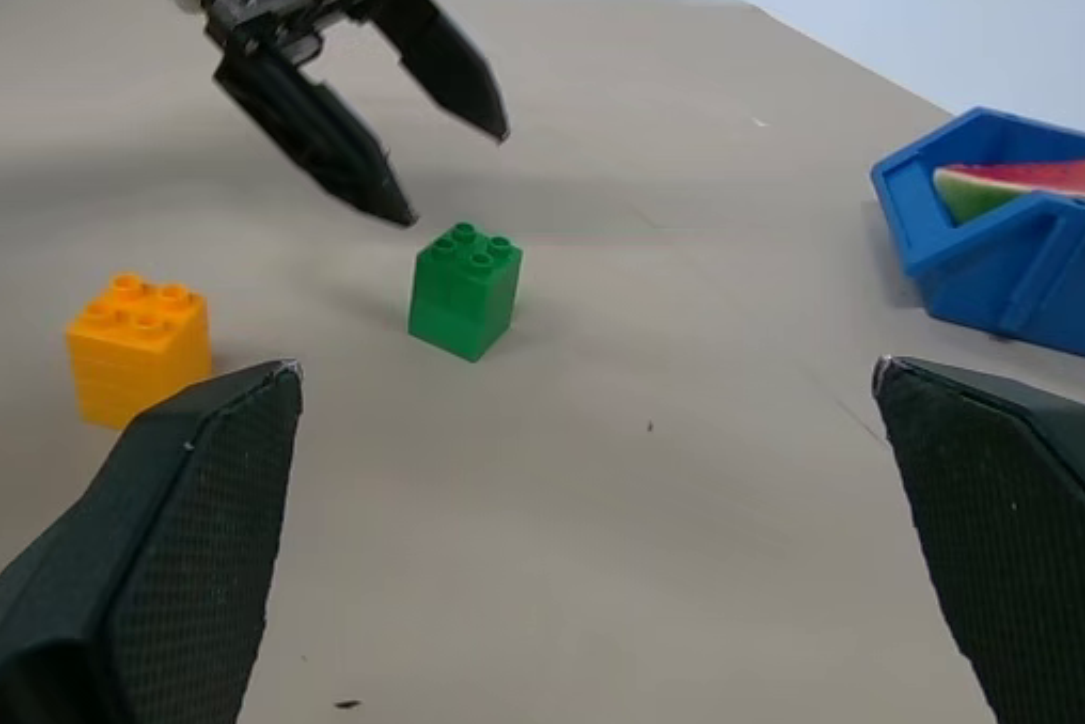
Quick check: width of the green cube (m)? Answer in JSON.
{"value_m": 0.038}

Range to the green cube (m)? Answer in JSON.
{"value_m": 0.296}

